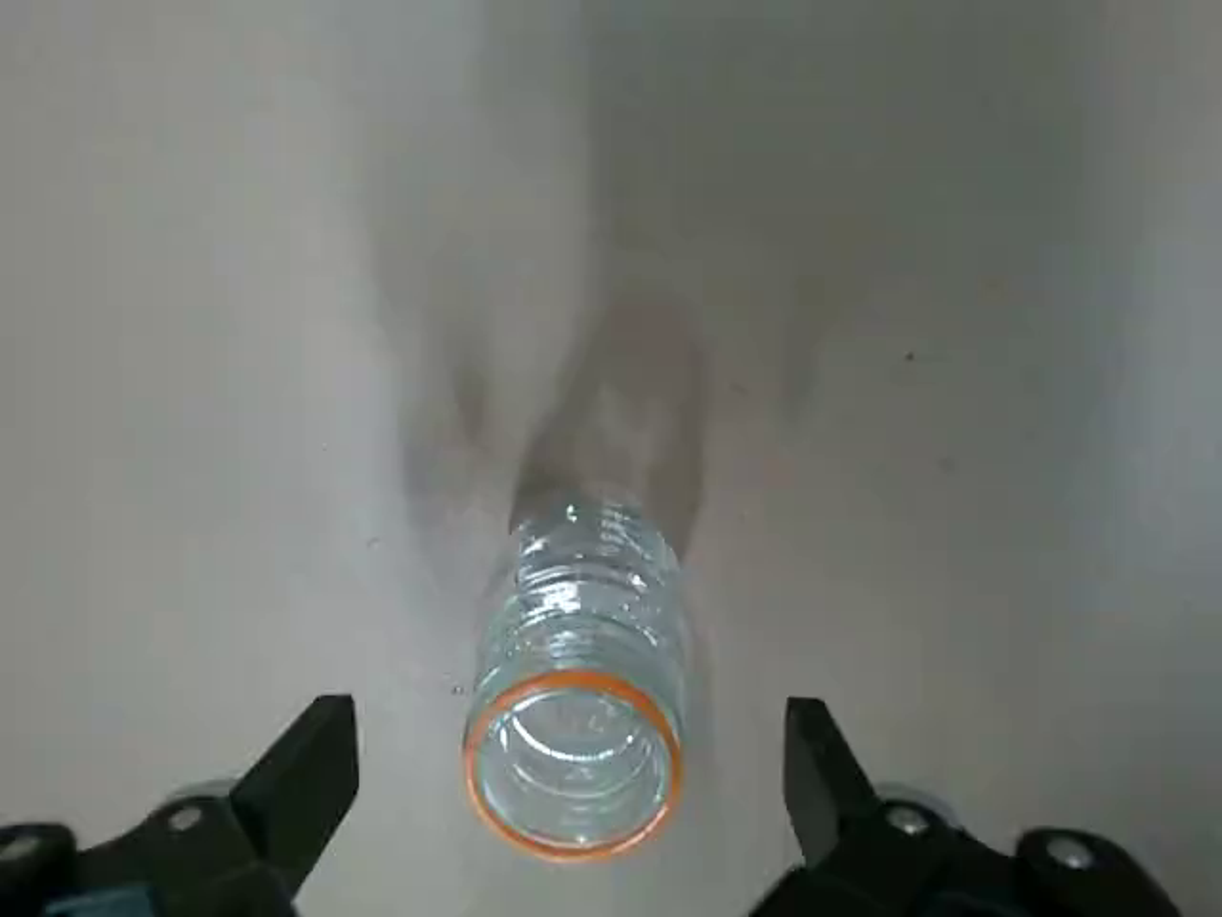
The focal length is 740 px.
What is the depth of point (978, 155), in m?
0.202
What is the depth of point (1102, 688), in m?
0.243
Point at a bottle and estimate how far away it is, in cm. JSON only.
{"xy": [575, 725], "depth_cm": 15.3}
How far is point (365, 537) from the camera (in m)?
0.231
